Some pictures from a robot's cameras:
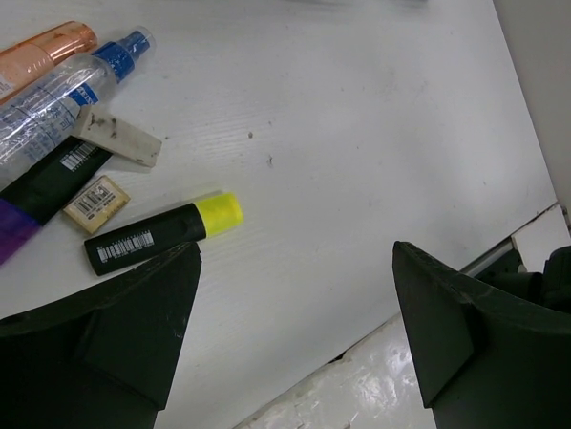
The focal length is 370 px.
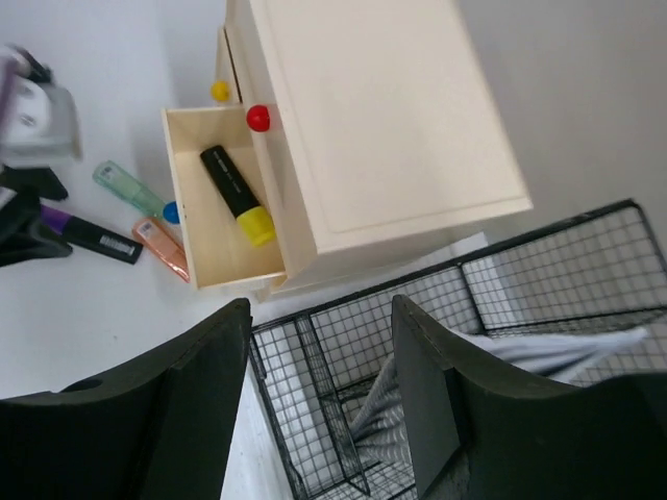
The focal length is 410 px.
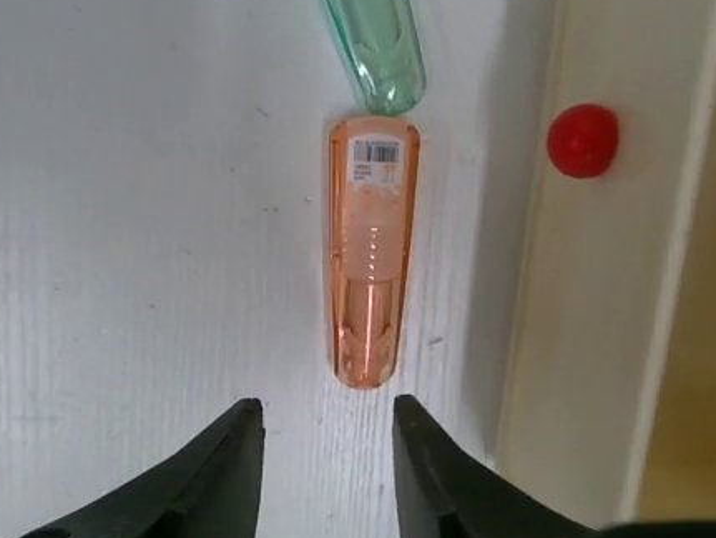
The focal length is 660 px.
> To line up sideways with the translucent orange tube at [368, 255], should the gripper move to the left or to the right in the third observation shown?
Right.
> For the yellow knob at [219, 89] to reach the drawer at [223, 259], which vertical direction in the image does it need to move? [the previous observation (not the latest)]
Down.
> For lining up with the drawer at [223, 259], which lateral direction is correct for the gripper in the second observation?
Left.
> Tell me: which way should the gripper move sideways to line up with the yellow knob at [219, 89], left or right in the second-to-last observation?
Left.
